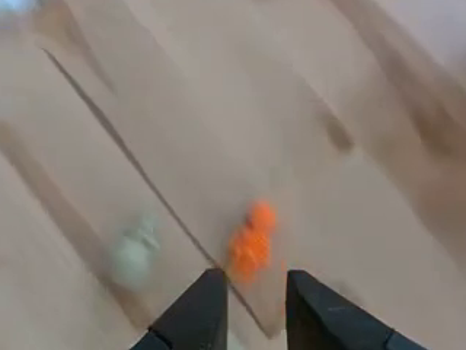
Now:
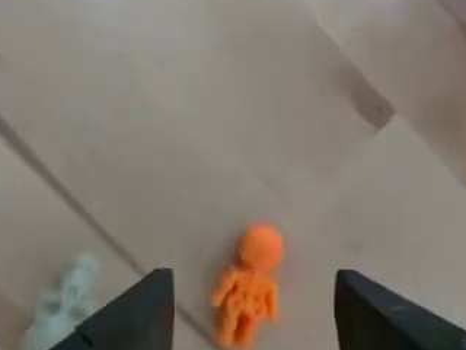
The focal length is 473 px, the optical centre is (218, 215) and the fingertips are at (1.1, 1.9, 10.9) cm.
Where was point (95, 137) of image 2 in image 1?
[166, 139]
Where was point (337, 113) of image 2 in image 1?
[318, 140]
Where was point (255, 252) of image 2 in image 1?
[256, 218]
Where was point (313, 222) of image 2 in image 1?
[296, 205]
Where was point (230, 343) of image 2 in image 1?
[235, 273]
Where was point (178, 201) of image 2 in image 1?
[210, 181]
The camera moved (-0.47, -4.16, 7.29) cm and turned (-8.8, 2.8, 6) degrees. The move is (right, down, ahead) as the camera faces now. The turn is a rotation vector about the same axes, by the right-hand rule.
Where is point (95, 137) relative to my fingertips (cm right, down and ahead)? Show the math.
In image 1: (166, 139)
Lens distortion: small
Without the rotation = (166, 139) rotated by (8.8, -2.8, -6) degrees = (128, 69)
Disparity in y = 69 - 137 = -68 px
Pixels from centre = 69 - 215 = -146 px
Depth = (focal length * move down - pixels from centre * move ahead) / disparity = (473 * (-4.16) - (-146) * 7.29) / (-68) = (-1967.68 - (-1064.34)) / (-68) = -903.34 / (-68) = 13.3 cm
Right of the camera = (x - centre x) * depth / focal length = (95 - 218) * 13.3 / 473 = -3.5 cm
Down from the camera = (y - centre y) * depth / focal length = (137 - 215) * 13.3 / 473 = -2.2 cm
Offset = (right, down, depth) - fingertips = (-3.5, -2.2, 13.3) - (1.1, 1.9, 10.9) = (-4.6, -4.1, 2.4) cm
Between the fingers? no
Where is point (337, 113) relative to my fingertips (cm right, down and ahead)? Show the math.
In image 1: (318, 140)
Lens distortion: small
Without the rotation = (318, 140) rotated by (8.8, -2.8, -6) degrees = (285, 55)
Disparity in y = 55 - 113 = -58 px
Pixels from centre = 55 - 215 = -160 px
Depth = (focal length * move down - pixels from centre * move ahead) / disparity = (473 * (-4.16) - (-160) * 7.29) / (-58) = (-1967.68 - (-1166.4)) / (-58) = -801.28 / (-58) = 13.8 cm
Right of the camera = (x - centre x) * depth / focal length = (337 - 218) * 13.8 / 473 = 3.5 cm
Down from the camera = (y - centre y) * depth / focal length = (113 - 215) * 13.8 / 473 = -3.0 cm
Offset = (right, down, depth) - fingertips = (3.5, -3.0, 13.8) - (1.1, 1.9, 10.9) = (2.4, -4.9, 2.9) cm
Between the fingers? no
